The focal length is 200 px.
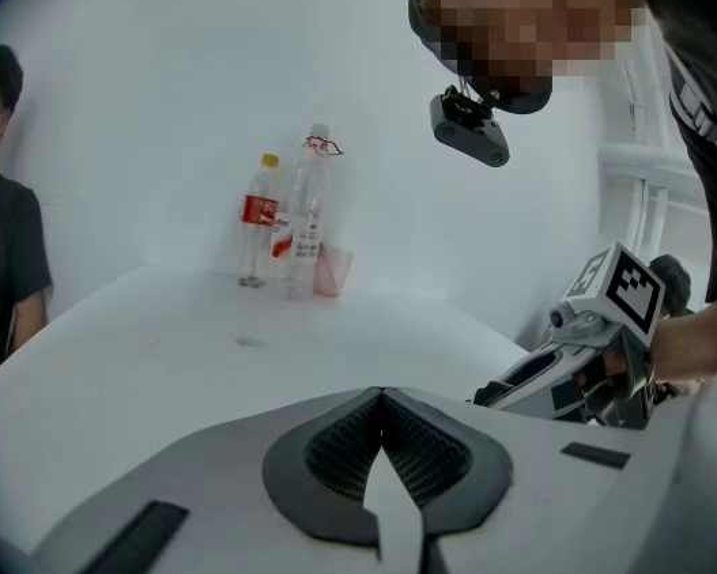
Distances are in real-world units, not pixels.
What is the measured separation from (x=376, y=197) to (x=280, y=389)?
408 millimetres

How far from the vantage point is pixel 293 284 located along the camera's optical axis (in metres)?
0.374

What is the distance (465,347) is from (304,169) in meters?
0.451

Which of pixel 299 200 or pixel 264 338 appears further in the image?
pixel 299 200

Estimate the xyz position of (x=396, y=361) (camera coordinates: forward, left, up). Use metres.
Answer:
(0.273, -0.052, -0.104)

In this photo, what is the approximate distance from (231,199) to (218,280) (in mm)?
156

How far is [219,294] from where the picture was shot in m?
0.316

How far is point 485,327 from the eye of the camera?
47.4cm

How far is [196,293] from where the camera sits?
295mm

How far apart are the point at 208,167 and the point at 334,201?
252 millimetres

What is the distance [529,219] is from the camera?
0.638m

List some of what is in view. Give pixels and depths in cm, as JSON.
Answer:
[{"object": "pink cup", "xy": [336, 269], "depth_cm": 43.3}]

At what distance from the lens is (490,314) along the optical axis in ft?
2.359

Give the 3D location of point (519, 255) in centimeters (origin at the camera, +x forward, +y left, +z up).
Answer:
(67.7, -63.8, 13.1)

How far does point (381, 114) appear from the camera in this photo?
1.210 feet

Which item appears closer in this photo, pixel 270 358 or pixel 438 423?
pixel 438 423

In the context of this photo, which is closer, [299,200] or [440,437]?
[440,437]

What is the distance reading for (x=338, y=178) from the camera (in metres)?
0.397
